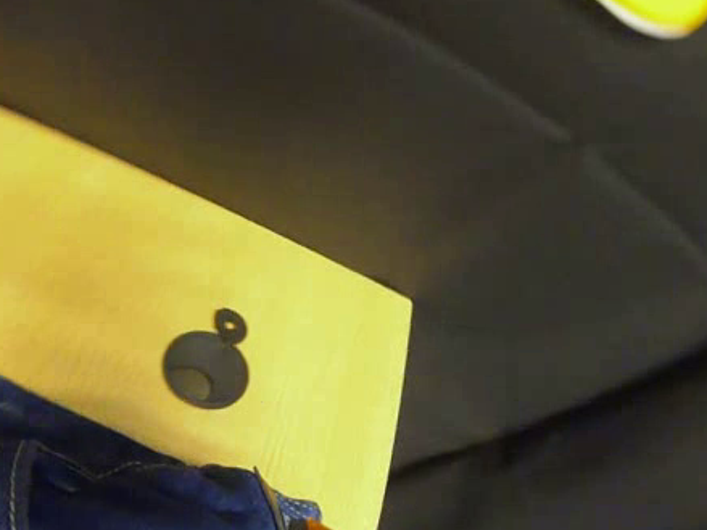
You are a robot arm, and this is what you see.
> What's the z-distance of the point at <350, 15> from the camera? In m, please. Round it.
Around 0.27m.
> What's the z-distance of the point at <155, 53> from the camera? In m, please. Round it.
Around 0.30m.
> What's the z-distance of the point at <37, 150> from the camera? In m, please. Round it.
Around 0.36m.
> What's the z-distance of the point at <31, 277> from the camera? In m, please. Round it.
Around 0.30m.
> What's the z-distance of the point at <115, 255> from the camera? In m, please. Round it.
Around 0.35m.
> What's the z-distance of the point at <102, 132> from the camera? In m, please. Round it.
Around 0.37m.
